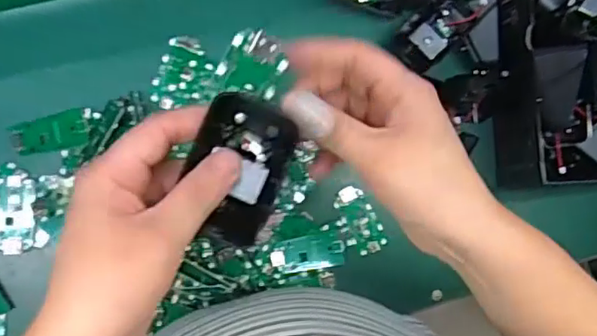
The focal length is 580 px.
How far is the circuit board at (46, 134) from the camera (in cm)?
49.0
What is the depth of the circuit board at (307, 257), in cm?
52.3
